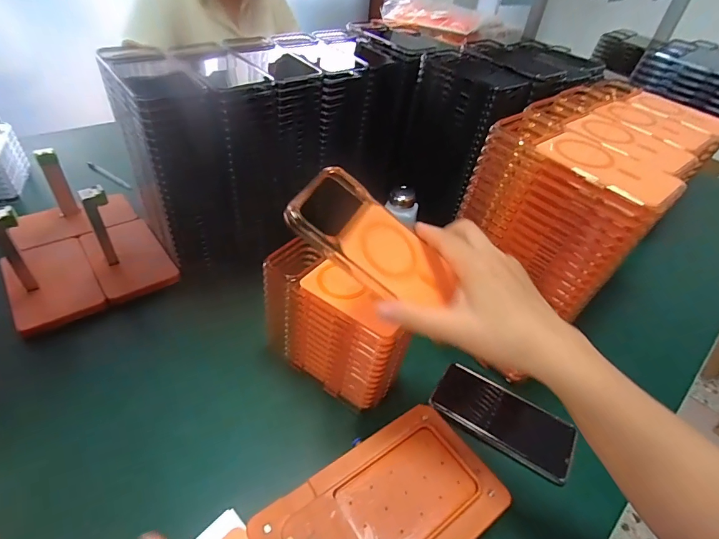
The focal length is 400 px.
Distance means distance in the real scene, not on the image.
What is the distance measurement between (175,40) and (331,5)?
1.19m

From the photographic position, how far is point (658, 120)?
0.46 m

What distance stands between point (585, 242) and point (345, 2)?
2.16 meters

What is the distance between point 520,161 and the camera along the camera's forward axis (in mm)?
377

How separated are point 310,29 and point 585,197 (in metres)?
2.12

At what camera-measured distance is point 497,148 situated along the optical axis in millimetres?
392

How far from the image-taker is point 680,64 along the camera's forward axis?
63.8cm

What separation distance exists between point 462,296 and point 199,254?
41.2 cm

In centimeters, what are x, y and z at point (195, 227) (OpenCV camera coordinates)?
(-23.1, -5.9, 55.8)

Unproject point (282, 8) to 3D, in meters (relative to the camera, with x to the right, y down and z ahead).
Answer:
(-0.243, -0.822, 1.248)

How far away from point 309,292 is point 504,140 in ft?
0.79

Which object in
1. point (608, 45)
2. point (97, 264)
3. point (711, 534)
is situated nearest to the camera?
point (711, 534)

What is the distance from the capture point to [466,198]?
0.44 m

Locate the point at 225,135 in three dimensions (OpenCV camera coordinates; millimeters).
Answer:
(-170, -170, 503)

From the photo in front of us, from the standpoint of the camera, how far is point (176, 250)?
578mm

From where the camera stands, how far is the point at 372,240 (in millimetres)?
320

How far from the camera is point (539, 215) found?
383 millimetres

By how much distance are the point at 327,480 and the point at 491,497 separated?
0.14 metres

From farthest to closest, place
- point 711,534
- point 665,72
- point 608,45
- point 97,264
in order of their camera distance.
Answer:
point 608,45, point 665,72, point 97,264, point 711,534

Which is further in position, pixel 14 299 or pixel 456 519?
pixel 14 299

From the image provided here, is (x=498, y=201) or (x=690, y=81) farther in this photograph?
(x=690, y=81)

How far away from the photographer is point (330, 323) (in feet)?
1.31
